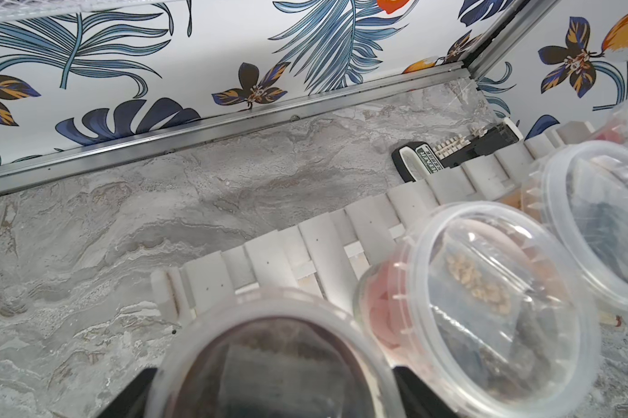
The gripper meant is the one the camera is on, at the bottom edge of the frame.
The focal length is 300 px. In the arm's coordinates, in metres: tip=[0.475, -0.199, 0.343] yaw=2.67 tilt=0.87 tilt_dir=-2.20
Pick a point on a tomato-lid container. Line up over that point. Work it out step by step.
Tomato-lid container: pixel (477, 309)
Spot straight below the gripper: (233, 356)
Offset right in the image ≈ 0.069 m
Offset up in the image ≈ 0.022 m
Image right, in the arm's axes = (cos(yaw), sin(yaw)) = (cos(2.67), sin(2.67)) = (-0.891, 0.454)
Image up, in the arm's axes = (-sin(yaw), cos(yaw)) = (-0.454, -0.891)
Move = offset right × image right + offset up × image up = 0.069 × (-0.891, 0.454) + 0.022 × (-0.454, -0.891) = (-0.071, 0.012) m
Goal = tip + move = (0.475, -0.199) + (-0.071, 0.012) = (0.404, -0.187) m
Length of the move = √((-0.071)² + 0.012²) = 0.072 m
Lined up to begin with (within 0.02 m)? 0.072 ≥ 0.02, so no
